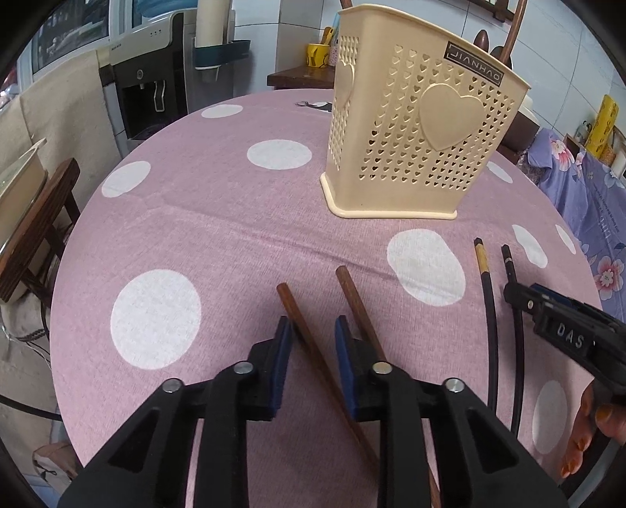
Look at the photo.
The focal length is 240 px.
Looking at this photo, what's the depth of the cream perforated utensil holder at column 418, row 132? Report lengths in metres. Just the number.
0.127

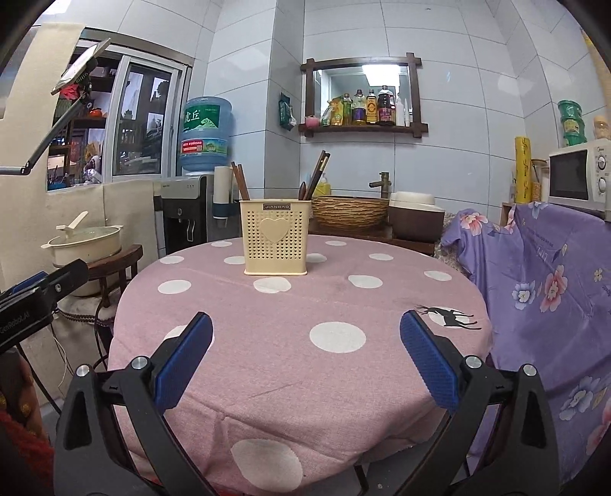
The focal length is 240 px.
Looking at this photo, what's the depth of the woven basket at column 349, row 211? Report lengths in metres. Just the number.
0.958

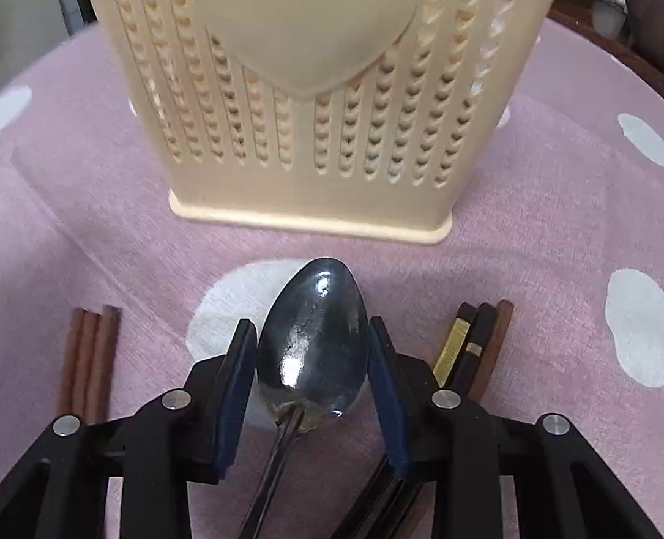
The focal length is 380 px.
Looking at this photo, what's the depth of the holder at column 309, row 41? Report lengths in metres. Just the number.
0.086

